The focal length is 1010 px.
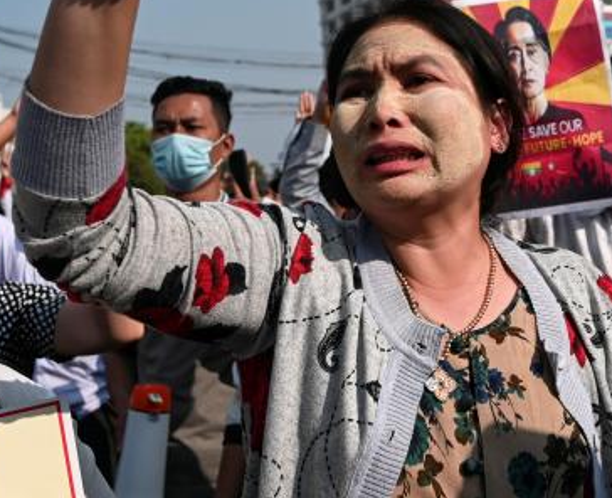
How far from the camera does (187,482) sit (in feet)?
11.1

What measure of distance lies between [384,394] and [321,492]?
173 millimetres

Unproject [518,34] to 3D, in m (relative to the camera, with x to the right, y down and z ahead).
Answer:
(0.56, -0.56, 2.65)

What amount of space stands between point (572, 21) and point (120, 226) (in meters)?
1.70

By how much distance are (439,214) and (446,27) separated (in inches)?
13.4

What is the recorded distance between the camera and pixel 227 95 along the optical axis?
13.8ft

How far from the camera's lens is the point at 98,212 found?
1.32 metres

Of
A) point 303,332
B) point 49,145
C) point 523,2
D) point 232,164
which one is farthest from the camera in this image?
point 232,164

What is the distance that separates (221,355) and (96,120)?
2101 millimetres

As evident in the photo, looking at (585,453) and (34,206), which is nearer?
(34,206)

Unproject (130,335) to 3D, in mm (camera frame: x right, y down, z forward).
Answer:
(-431, 212, 2477)

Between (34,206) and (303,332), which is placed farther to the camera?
(303,332)

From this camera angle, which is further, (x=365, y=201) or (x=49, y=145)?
(x=365, y=201)

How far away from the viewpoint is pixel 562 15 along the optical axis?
266 centimetres

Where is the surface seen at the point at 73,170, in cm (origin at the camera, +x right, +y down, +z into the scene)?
(-30, -10, 127)

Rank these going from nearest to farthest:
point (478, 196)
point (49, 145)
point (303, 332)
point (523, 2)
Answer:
point (49, 145)
point (303, 332)
point (478, 196)
point (523, 2)

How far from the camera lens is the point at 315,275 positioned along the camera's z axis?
164 cm

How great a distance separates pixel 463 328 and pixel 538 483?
274 mm

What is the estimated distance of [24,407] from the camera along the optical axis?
1.52 metres

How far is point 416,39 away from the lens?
1.78 metres

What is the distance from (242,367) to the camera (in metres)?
1.73

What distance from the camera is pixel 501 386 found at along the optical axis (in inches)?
65.9

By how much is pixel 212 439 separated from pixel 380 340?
6.42ft
